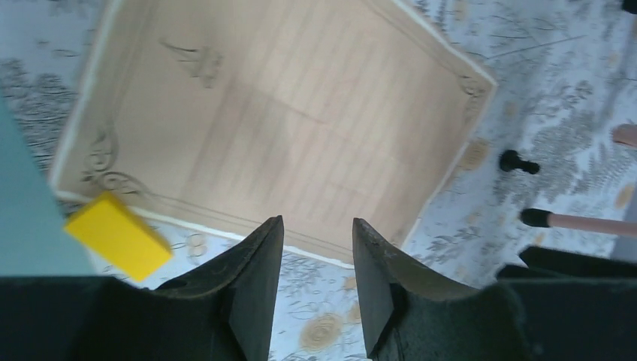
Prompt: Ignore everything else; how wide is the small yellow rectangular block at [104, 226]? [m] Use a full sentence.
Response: The small yellow rectangular block at [104, 226] measures 0.027 metres across.

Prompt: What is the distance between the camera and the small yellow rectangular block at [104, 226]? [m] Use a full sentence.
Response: In camera coordinates, the small yellow rectangular block at [104, 226] has a depth of 0.167 metres.

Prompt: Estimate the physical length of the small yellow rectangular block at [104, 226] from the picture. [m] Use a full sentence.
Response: Measured along its longest side, the small yellow rectangular block at [104, 226] is about 0.051 metres.

